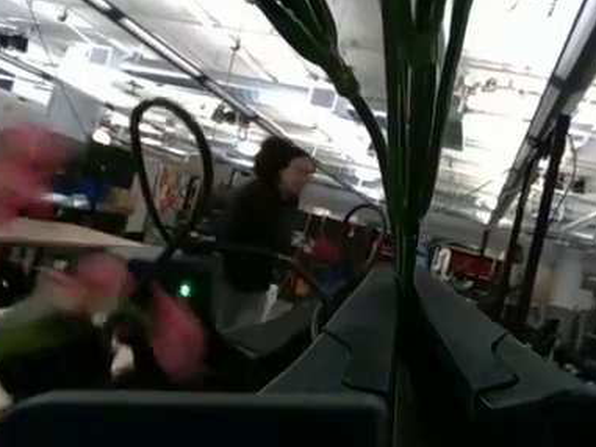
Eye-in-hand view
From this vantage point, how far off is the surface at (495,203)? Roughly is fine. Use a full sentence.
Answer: From the look of it, the surface at (495,203) is 16 feet from the camera.
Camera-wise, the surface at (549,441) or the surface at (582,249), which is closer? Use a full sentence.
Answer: Comparing how far the surface at (549,441) and the surface at (582,249) are from the camera, the nearer is the surface at (549,441).
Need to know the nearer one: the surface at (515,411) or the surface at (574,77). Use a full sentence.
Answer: Comparing the surface at (515,411) and the surface at (574,77), the smaller distance from the camera belongs to the surface at (515,411).
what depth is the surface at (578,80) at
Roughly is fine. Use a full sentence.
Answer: Along the camera's viewing axis, the surface at (578,80) is 8 feet out.
